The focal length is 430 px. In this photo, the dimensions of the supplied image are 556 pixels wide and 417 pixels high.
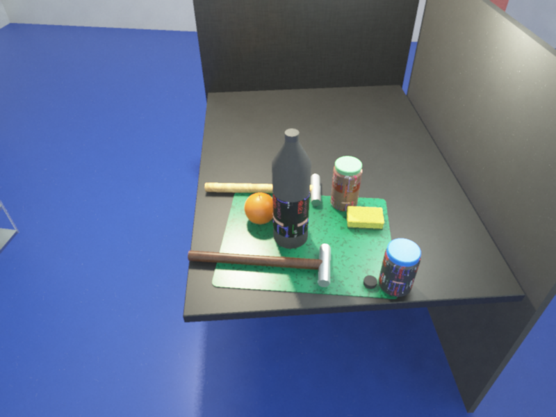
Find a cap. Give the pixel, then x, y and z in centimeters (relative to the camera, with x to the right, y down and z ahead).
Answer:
[370,281], at (21.0, 16.7, 98.7)

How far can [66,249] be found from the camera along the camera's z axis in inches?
75.99

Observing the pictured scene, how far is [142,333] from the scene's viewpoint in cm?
161.2

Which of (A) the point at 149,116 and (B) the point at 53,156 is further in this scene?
(A) the point at 149,116

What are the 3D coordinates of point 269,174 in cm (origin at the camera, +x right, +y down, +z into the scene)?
(-2.6, -10.2, 130.8)

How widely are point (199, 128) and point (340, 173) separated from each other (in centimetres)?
173.9

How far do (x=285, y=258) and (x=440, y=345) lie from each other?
867mm

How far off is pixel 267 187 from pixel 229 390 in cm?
71.7

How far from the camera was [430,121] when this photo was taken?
5.097ft

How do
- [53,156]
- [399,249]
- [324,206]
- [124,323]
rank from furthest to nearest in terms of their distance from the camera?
[53,156] → [124,323] → [324,206] → [399,249]

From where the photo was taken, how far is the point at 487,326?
4.035 feet

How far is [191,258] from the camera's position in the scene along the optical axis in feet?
3.411

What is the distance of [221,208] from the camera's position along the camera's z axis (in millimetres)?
1200

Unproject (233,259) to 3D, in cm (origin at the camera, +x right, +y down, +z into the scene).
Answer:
(-10.5, 12.2, 102.9)

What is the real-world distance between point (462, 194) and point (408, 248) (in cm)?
42.0

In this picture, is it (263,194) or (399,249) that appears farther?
(263,194)

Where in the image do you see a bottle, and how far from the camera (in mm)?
[290, 192], 958 mm

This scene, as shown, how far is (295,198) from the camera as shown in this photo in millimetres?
970

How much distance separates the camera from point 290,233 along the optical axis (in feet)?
3.430

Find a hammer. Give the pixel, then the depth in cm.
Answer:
[272, 261], 102.2 cm
